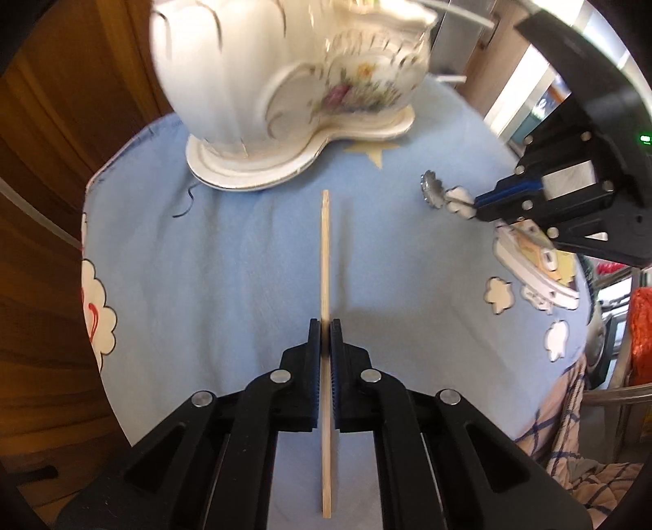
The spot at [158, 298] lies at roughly 0.129 meters from the camera.
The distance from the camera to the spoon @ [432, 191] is 0.162 meters.
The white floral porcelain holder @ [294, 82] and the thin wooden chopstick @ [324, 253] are 0.094 meters apart.
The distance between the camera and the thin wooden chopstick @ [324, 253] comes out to 0.146 meters.
